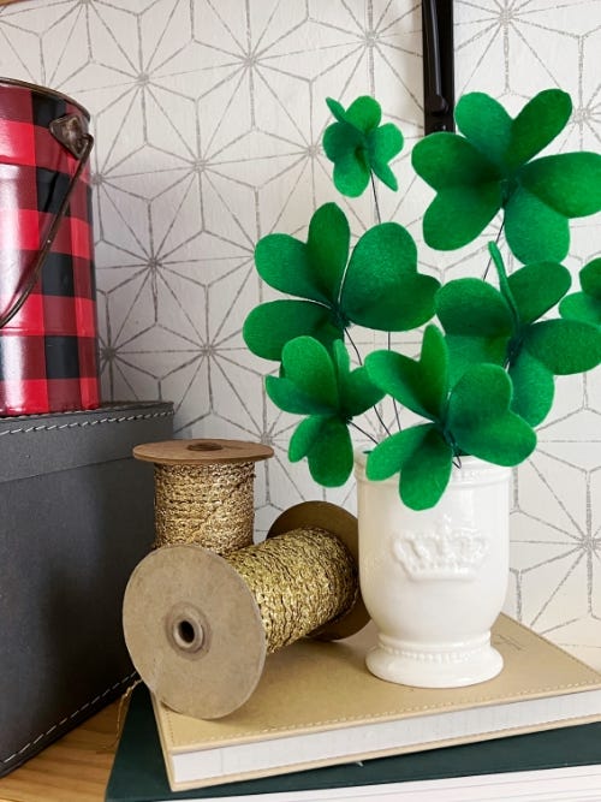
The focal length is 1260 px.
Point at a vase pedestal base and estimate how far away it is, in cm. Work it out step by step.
Pixel: (434, 663)
Opposite edges: (366, 661), (501, 664)
Size in pixels = sqrt((501 - 366)^2 + (664 - 661)^2) = 135 px
True size ≈ 6.2 cm
Depth = focal length * true size / size in pixels = 1260 * 6.2 / 135 = 57.9 cm
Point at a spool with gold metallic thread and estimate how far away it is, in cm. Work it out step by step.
Pixel: (241, 607)
Opposite edges: (135, 665), (356, 545)
Size in pixels = sqrt((356 - 135)^2 + (665 - 545)^2) = 251 px
True size ≈ 11.2 cm
Depth = focal length * true size / size in pixels = 1260 * 11.2 / 251 = 56.2 cm
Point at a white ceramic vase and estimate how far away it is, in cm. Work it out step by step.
Pixel: (434, 576)
Opposite edges: (429, 687), (463, 458)
Size in pixels = sqrt((463 - 429)^2 + (687 - 458)^2) = 232 px
True size ≈ 10.4 cm
Depth = focal length * true size / size in pixels = 1260 * 10.4 / 232 = 56.5 cm
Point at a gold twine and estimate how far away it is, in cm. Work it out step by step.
Pixel: (298, 582)
Opposite edges: (253, 594), (356, 566)
Size in pixels = sqrt((356 - 253)^2 + (594 - 566)^2) = 107 px
True size ≈ 5.0 cm
Depth = focal length * true size / size in pixels = 1260 * 5.0 / 107 = 58.9 cm
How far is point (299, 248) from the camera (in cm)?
60.8
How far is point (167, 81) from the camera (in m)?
0.784
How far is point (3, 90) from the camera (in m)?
0.624
